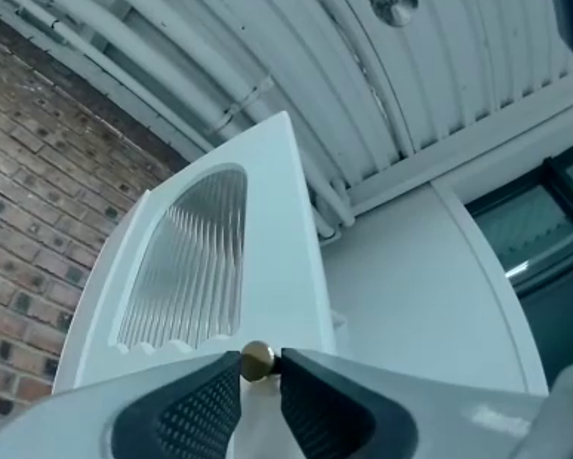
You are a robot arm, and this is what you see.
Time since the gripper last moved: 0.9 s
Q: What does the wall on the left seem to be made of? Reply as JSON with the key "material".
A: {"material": "brick"}
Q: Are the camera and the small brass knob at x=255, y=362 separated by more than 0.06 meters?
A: yes
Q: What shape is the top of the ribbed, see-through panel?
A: Rounded arch
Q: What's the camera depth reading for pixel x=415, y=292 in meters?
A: 1.187 meters
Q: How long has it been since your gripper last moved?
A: It has been 0.9 s since my gripper last moved.
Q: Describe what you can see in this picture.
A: Looking upward, you see your dark gripper fingers around a gold-coloured knob in front of a white cabinet with a ribbed, see-through panel, beneath a white corrugated ceiling with pipes and beside a brick wall.
